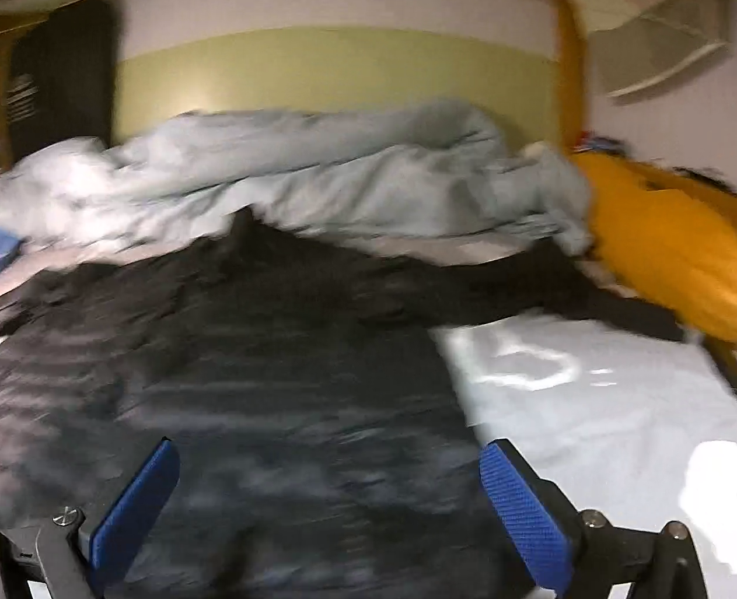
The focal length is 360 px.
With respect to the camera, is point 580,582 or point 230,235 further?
point 230,235

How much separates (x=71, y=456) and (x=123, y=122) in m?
1.142

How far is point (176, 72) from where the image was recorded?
2.720 feet

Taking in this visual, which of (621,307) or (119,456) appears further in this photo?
(621,307)

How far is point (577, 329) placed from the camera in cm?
39.7

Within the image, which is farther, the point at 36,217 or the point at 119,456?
the point at 36,217

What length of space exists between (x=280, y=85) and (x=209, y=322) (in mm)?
858

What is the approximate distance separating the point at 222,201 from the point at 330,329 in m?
0.459

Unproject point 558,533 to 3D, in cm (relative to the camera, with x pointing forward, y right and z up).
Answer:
(6.0, 4.5, -5.0)

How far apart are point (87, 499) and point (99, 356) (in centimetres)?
17.6

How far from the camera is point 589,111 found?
0.947 meters

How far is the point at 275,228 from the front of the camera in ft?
1.816

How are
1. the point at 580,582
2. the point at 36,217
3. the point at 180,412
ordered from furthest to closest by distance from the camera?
the point at 36,217 → the point at 180,412 → the point at 580,582

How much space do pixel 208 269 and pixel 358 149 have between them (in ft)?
1.392

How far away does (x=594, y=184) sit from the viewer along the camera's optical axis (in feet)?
2.271

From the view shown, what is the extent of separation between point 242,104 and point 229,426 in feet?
3.261

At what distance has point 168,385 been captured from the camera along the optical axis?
25.6cm

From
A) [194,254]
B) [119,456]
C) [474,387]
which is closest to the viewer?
[119,456]

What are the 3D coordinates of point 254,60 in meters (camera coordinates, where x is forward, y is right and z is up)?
(0.855, -0.306, 0.720)

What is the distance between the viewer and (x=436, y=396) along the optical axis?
272mm

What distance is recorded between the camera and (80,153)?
611 mm

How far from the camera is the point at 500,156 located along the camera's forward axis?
91.8 centimetres

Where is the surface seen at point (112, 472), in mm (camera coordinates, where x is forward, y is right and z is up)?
(167, -162, -108)
